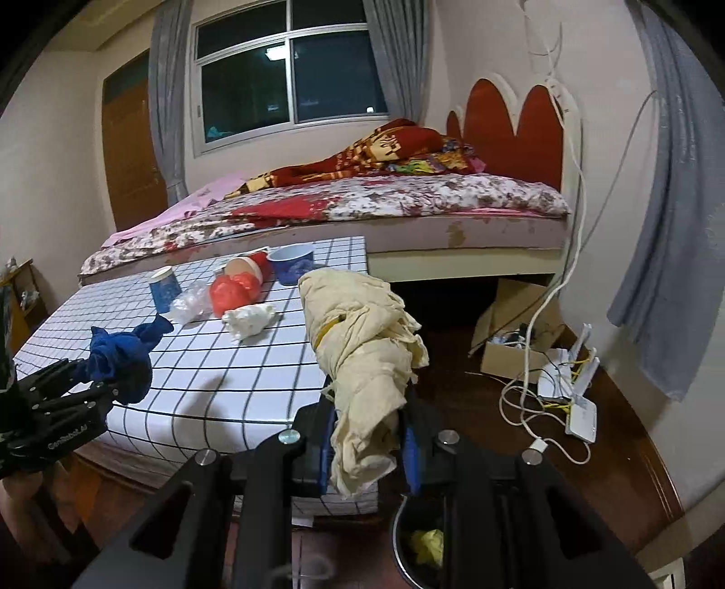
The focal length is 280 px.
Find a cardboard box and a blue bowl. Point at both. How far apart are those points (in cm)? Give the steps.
Cardboard box: at (514, 305), depth: about 91.4 cm
Blue bowl: at (293, 260), depth: about 43.6 cm
Offset in the image plane: about 66.7 cm
Depth offset = 91.4 - 43.6 = 47.8 cm
Total distance = sqrt(offset in the image plane^2 + depth offset^2) = sqrt(66.7^2 + 47.8^2) = 82.1 cm
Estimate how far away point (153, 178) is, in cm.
168.9
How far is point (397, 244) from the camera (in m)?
0.747
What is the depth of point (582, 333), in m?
0.709
